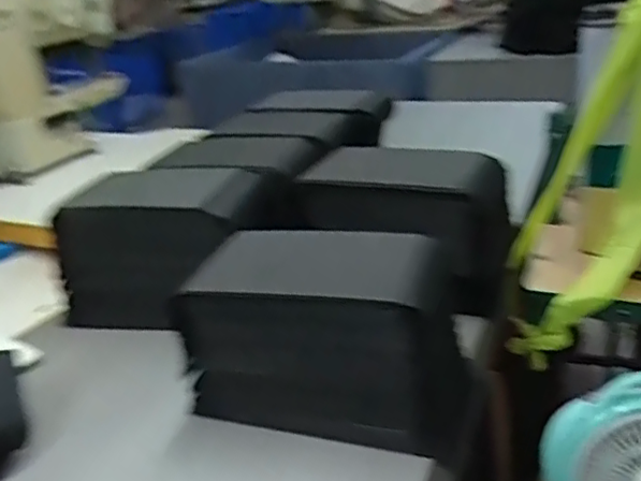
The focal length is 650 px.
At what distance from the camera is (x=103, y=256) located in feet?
2.800

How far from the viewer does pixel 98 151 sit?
4.832 ft

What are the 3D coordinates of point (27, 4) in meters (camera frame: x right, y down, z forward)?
(-0.618, -0.497, 1.372)

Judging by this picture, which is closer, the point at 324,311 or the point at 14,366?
the point at 324,311

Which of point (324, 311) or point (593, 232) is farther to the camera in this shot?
point (593, 232)

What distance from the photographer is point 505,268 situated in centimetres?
91.0

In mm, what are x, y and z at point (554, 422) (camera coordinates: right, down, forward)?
(290, 226, 808)

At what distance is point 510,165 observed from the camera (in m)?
1.955

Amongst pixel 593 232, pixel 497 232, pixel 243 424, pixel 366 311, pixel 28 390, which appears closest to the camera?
pixel 366 311

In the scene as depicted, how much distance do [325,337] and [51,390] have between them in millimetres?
351

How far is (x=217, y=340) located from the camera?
66.3 centimetres

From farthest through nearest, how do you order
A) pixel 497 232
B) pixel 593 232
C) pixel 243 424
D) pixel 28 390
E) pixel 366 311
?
pixel 593 232 > pixel 497 232 > pixel 28 390 > pixel 243 424 > pixel 366 311

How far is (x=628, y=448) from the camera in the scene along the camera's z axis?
0.792 m

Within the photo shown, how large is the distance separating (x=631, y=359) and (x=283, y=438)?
1299 millimetres

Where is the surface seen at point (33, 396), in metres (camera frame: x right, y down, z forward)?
(-0.328, 0.179, 0.746)

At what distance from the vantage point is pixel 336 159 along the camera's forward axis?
3.225 ft

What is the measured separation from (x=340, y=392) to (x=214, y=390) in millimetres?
145

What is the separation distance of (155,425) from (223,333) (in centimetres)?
13.7

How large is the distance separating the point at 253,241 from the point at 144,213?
164mm

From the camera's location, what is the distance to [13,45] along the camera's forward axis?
1338 mm

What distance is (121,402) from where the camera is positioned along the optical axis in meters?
0.718

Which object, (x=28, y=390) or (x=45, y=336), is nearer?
(x=28, y=390)

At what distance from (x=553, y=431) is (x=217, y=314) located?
45.4 cm
